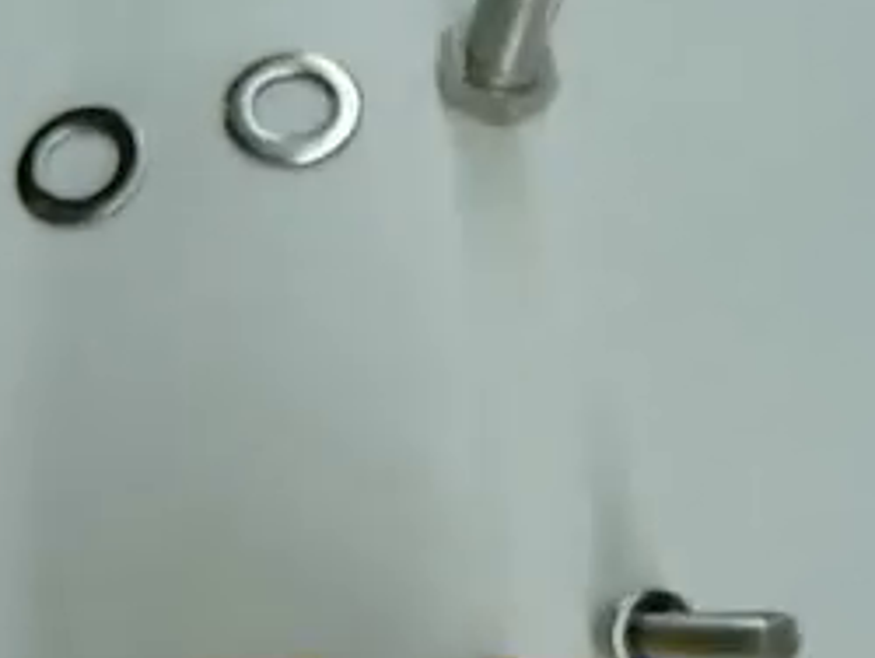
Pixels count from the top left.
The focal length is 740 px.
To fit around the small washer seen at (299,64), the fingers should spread 35 mm.
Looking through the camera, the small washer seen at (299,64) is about 190 mm away.
